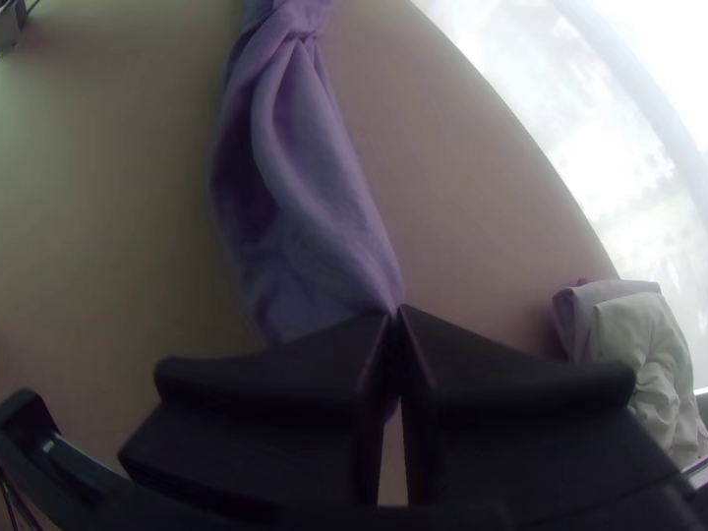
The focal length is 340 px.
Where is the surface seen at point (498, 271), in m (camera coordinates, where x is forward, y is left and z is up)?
(0.321, -0.145, -0.009)

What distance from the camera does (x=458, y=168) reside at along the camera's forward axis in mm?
349

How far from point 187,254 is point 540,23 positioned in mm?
727

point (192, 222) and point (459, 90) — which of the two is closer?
point (192, 222)

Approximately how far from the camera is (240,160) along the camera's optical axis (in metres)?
0.22

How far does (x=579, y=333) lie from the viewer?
0.881ft

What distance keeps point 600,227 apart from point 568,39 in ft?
1.33

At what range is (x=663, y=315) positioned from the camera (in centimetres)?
23.6

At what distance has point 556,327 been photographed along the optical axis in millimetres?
324

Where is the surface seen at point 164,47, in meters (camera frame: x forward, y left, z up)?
(0.273, 0.222, 0.228)

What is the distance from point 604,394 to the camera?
0.04 meters

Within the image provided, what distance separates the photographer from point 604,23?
36.8cm

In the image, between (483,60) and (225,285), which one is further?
(483,60)

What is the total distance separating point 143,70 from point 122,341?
26.4 centimetres

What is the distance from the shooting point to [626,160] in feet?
1.54

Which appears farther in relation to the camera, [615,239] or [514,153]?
[615,239]

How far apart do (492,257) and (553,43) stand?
0.52 m
